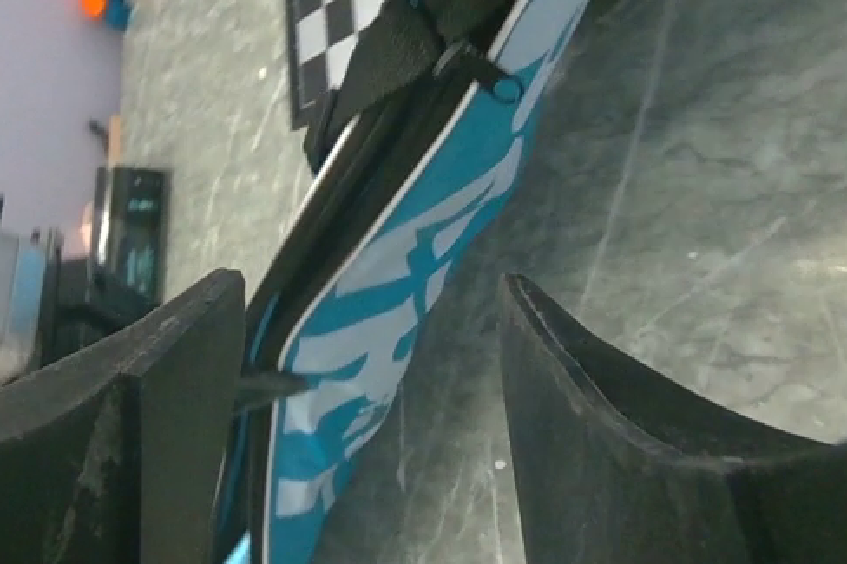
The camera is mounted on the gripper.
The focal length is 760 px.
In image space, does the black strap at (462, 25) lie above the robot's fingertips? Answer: Yes.
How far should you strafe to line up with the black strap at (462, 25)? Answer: 1.0 inches to the right.
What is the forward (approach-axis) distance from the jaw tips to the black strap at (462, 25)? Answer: 4.0 inches.
